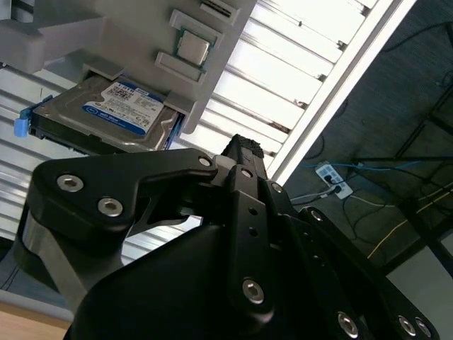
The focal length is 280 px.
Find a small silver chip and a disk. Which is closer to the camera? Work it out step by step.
Small silver chip: pixel (192, 47), depth ≈ 31.4 cm
Disk: pixel (117, 114), depth ≈ 26.4 cm
Comparison: 26.4 < 31.4
Closer to the camera: disk
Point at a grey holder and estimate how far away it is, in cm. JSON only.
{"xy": [141, 35], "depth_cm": 31.7}
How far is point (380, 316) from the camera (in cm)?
8.5
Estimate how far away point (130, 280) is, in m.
0.06
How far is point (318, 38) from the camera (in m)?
0.32
